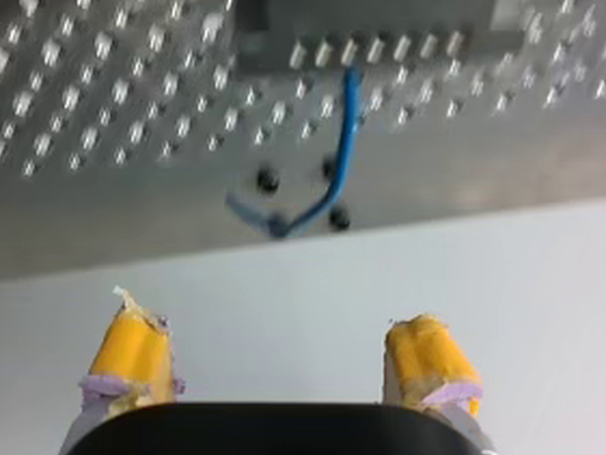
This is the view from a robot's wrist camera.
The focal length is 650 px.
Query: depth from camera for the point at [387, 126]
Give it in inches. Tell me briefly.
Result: Its depth is about 10.8 inches.
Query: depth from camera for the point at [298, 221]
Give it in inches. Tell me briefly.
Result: Its depth is about 11.9 inches.
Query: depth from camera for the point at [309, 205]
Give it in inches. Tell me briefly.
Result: Its depth is about 12.0 inches.
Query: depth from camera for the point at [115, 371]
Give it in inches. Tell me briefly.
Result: Its depth is about 4.4 inches.
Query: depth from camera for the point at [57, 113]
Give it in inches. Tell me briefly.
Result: Its depth is about 10.1 inches.
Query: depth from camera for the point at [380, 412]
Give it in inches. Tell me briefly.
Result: Its depth is about 3.2 inches.
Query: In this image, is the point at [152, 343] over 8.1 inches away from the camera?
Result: no
